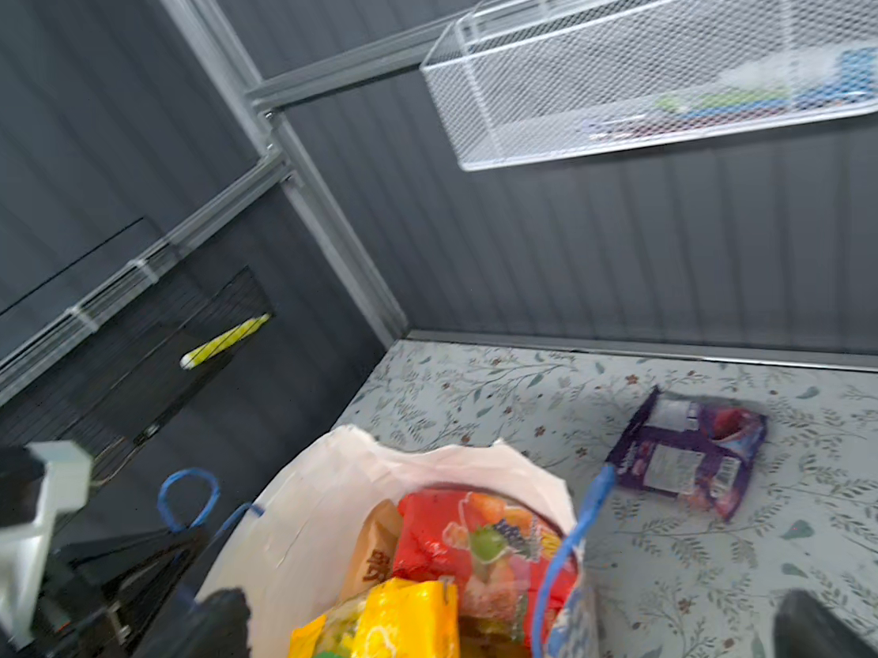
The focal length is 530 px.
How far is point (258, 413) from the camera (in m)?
0.862
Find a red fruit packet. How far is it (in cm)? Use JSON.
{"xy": [477, 539], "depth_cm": 42.1}
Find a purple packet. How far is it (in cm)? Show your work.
Position in the image: (688, 444)
Edge pixels: (626, 426), (751, 469)
Size in pixels = sqrt((751 - 626)^2 + (469 - 426)^2) = 132 px
True size: about 14.9 cm
Depth = focal length * true size / size in pixels = 530 * 14.9 / 132 = 59.8 cm
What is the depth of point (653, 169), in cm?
62.4
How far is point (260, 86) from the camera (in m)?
0.783
